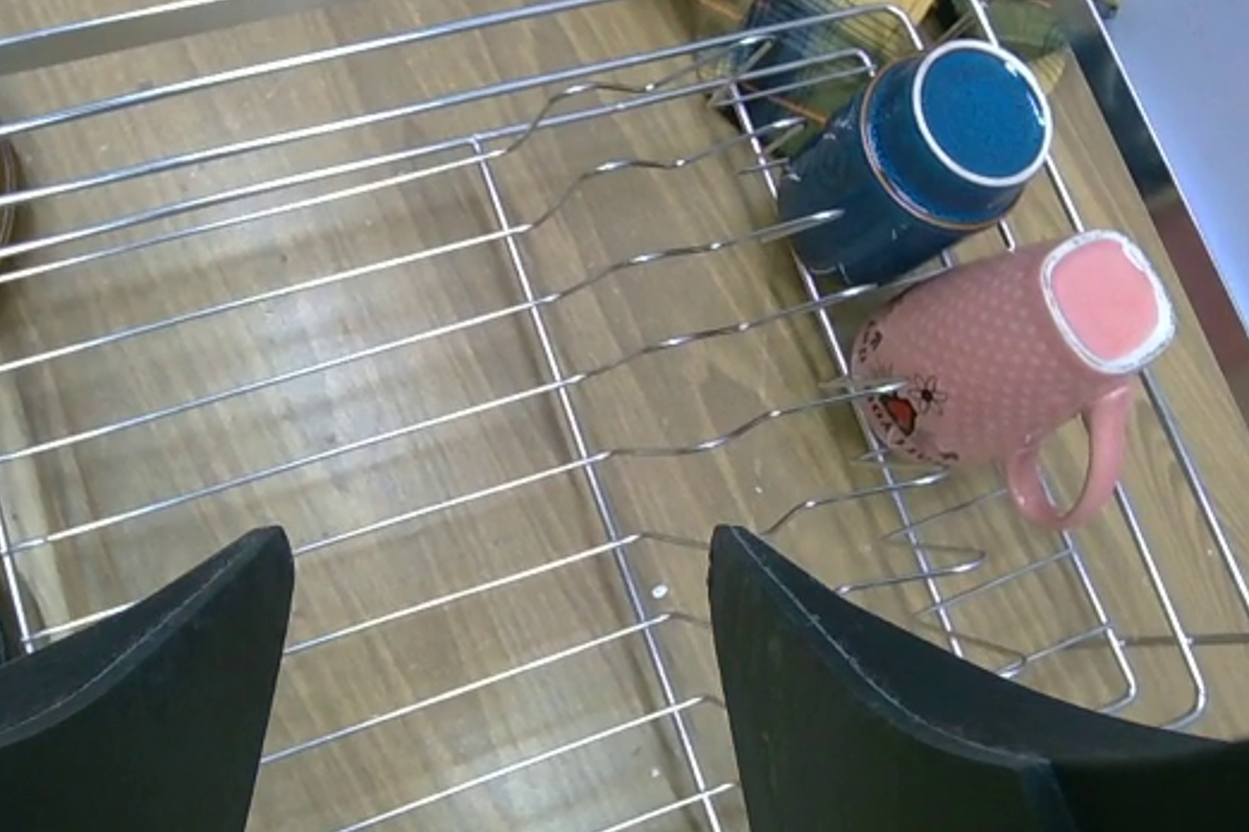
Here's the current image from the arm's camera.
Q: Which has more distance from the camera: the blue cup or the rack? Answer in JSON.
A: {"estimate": "rack"}
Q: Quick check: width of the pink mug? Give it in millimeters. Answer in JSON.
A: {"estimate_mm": 79}
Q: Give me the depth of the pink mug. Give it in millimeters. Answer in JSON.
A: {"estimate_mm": 284}
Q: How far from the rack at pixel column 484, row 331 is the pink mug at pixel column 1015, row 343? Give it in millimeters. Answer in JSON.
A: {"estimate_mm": 186}
